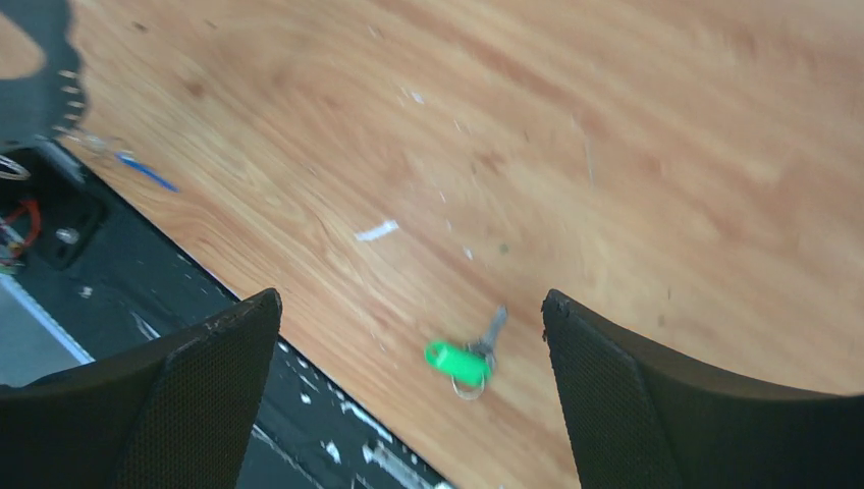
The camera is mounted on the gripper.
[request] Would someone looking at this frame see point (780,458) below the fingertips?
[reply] Yes
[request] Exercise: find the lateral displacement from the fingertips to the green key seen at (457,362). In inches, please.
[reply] Right 1.0 inches
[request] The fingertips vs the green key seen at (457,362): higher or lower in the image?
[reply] Higher
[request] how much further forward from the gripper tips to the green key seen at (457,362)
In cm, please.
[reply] 5.0 centimetres
